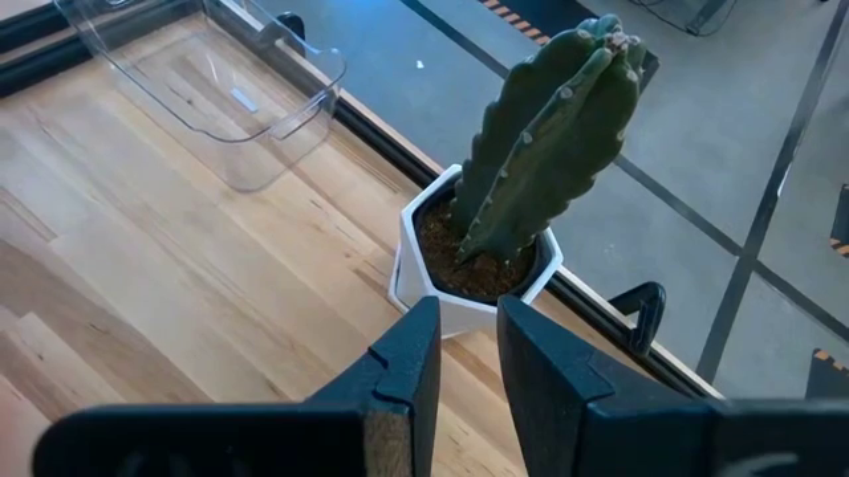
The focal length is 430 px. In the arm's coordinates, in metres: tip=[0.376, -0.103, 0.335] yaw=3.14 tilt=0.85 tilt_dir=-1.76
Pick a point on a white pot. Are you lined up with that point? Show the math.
White pot: pixel (454, 310)
Going straight down, the gripper lands at: (369, 420)
Gap right in the picture ≈ 0.056 m
Gap up in the picture ≈ 0.077 m
Picture right, in the arm's axes = (cos(yaw), sin(yaw)) = (cos(3.14), sin(3.14)) = (-1.000, 0.002)
Picture up, in the arm's axes = (-sin(yaw), cos(yaw)) = (-0.002, -1.000)
Move = gap right × picture right + gap up × picture up = 0.056 × (-1.000, 0.002) + 0.077 × (-0.002, -1.000) = (-0.056, -0.077) m
Target = tip + move = (0.376, -0.103) + (-0.056, -0.077) = (0.320, -0.180) m
Length of the move = √((-0.056)² + (-0.077)²) = 0.095 m
Lined up (within 0.02 m)? 0.095 ≥ 0.02, so no
